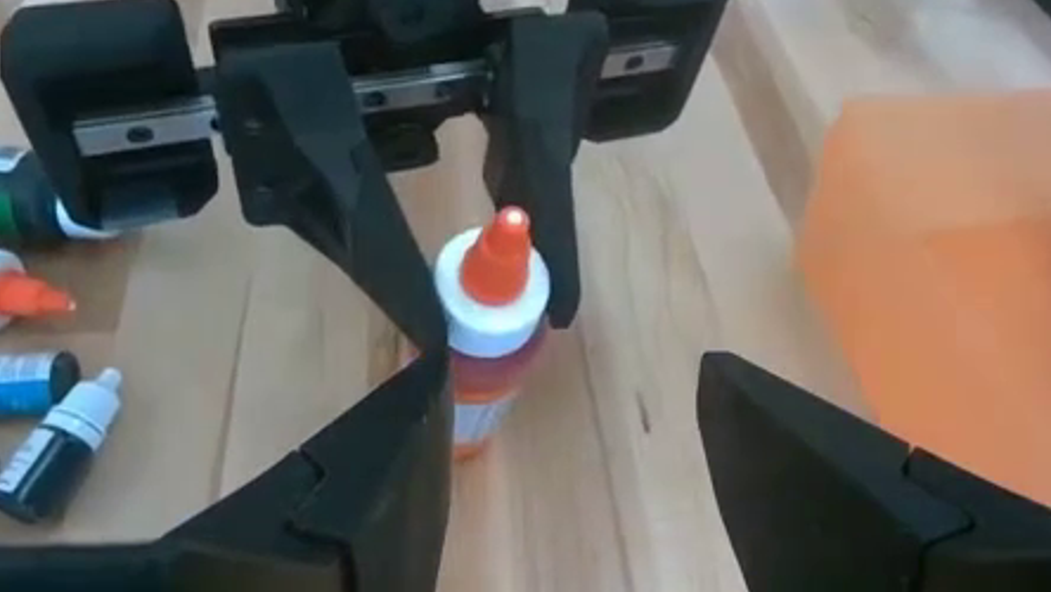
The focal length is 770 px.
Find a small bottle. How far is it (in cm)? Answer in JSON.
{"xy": [31, 493], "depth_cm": 21.2}
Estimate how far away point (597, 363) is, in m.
0.27
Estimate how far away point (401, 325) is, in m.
0.17
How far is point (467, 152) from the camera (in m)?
0.34
